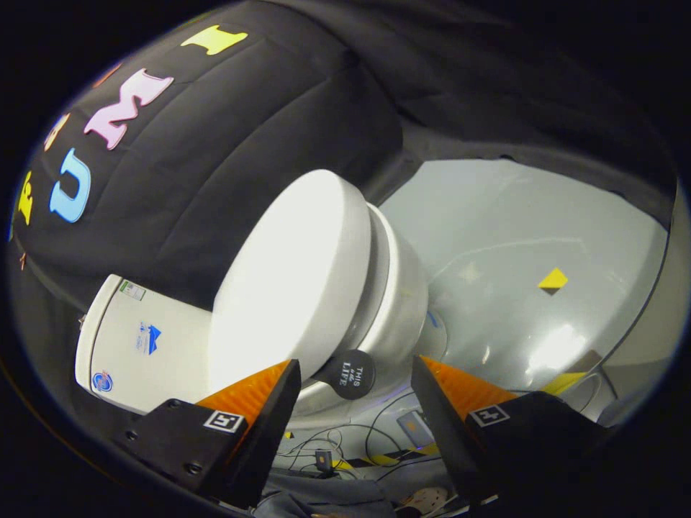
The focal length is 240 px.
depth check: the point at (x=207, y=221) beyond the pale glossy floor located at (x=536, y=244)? Yes.
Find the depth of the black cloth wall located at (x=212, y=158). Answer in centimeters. 57.7 cm.
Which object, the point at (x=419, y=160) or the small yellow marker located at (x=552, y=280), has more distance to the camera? The point at (x=419, y=160).
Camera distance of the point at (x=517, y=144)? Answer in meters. 0.503 m.
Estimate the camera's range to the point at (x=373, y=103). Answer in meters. 0.689 m.
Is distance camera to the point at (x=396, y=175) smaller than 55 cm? No.
